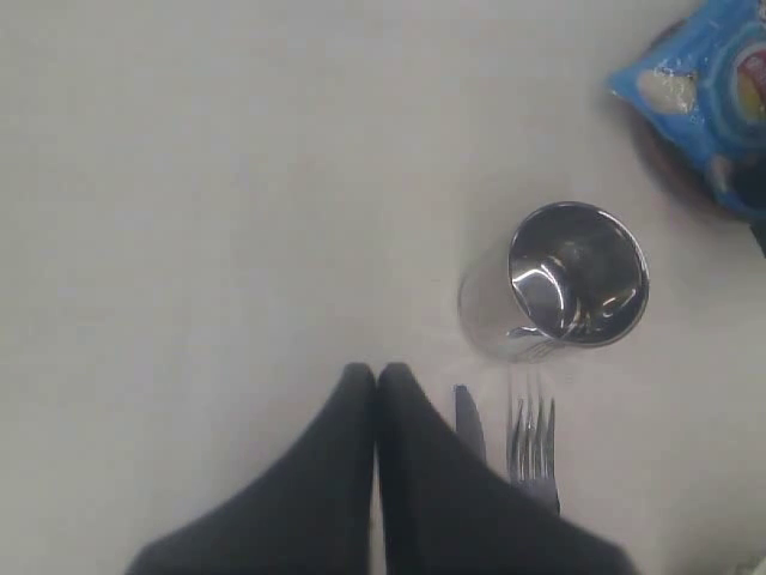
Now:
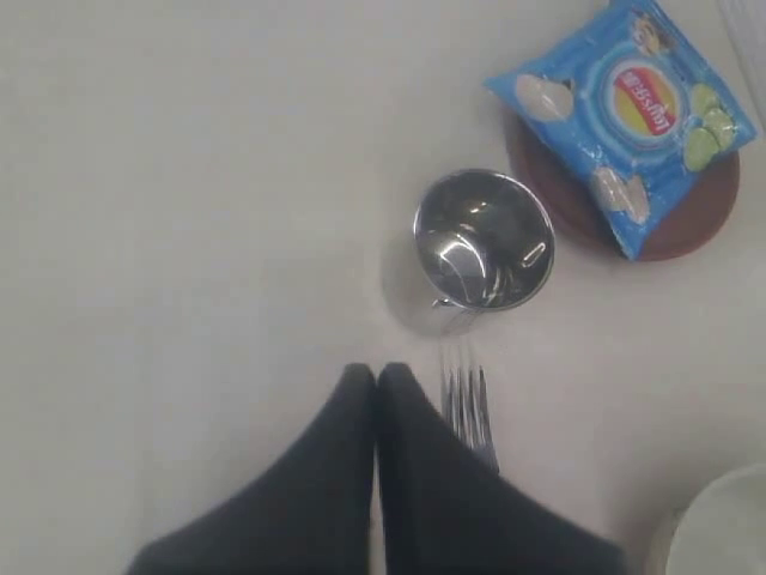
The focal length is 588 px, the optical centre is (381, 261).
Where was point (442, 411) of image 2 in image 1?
[506, 438]
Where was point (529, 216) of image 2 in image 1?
[624, 257]
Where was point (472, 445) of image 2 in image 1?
[533, 475]
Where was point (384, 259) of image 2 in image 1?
[463, 280]
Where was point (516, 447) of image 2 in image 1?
[578, 483]
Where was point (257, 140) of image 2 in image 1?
[352, 152]
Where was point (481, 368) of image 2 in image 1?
[553, 400]
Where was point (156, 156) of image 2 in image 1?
[256, 158]
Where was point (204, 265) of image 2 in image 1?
[291, 268]
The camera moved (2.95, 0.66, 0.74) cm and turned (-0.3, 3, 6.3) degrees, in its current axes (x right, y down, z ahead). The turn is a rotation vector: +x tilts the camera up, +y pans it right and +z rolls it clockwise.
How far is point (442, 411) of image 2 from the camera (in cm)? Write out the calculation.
Match in image 1: (506, 438)
Lens distortion: small
Without the rotation = (506, 438) rotated by (0.3, -3, -6.3) degrees = (492, 420)
Disparity in x = 492 - 442 = 50 px
Pixels from centre = 492 - 381 = 111 px
Depth = (focal length * move right - pixels from centre * move ahead) / disparity = (588 * 2.95 - 111 * 0.74) / 50 = (1734.6 - 82.14) / 50 = 1652.46 / 50 = 33.0 cm
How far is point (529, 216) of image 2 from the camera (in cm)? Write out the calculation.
Match in image 1: (624, 257)
Lens distortion: small
Without the rotation = (624, 257) rotated by (0.3, -3, -6.3) degrees = (587, 230)
Disparity in x = 587 - 529 = 58 px
Pixels from centre = 587 - 381 = 206 px
Depth = (focal length * move right - pixels from centre * move ahead) / disparity = (588 * 2.95 - 206 * 0.74) / 58 = (1734.6 - 152.44) / 58 = 1582.16 / 58 = 27.3 cm
